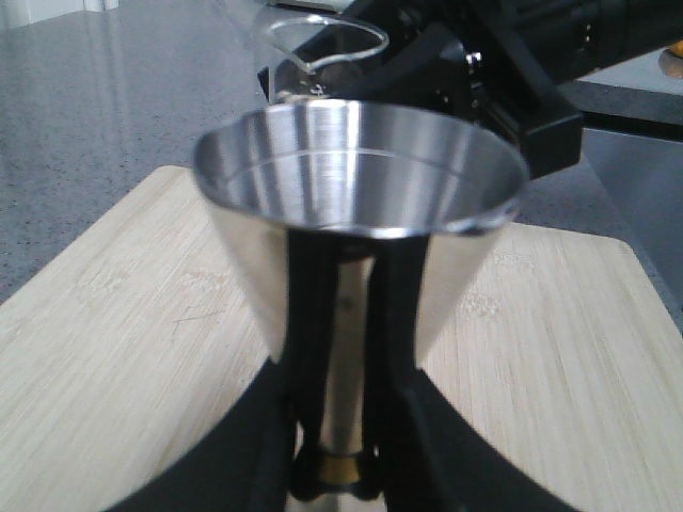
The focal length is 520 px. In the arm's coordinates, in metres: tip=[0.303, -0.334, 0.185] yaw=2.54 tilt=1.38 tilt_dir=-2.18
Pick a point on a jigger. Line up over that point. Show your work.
Jigger: at (359, 213)
Going straight down, the gripper lands at: (340, 384)
Offset right in the picture ≈ 0.000 m
Offset up in the picture ≈ 0.000 m
Picture right, in the arm's axes = (cos(yaw), sin(yaw)) = (cos(2.54), sin(2.54)) = (-0.824, 0.566)
Picture up, in the arm's axes = (-sin(yaw), cos(yaw)) = (-0.566, -0.824)
Move = offset right × picture right + offset up × picture up = 0.000 × (-0.824, 0.566) + 0.000 × (-0.566, -0.824) = (0.000, 0.000) m
Goal = tip + move = (0.303, -0.334) + (0.000, 0.000) = (0.303, -0.334) m
Length of the move = √(0.000² + 0.000²) = 0.000 m
Lined up before the move (within 0.02 m)? 0.000 < 0.02, so yes
